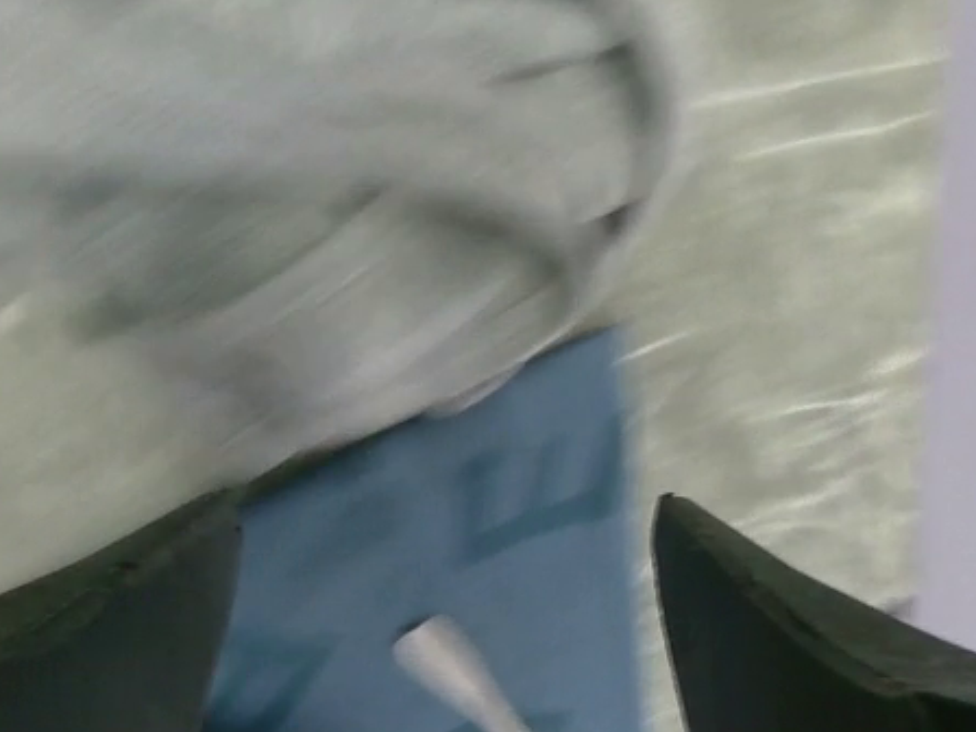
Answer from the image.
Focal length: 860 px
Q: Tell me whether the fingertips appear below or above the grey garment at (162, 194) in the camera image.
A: In the camera image, the fingertips are below the grey garment at (162, 194).
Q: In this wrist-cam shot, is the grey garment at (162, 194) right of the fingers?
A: No
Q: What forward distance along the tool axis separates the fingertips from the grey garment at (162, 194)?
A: The grey garment at (162, 194) is 0.056 metres ahead.
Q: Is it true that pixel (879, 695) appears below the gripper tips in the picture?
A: Yes.
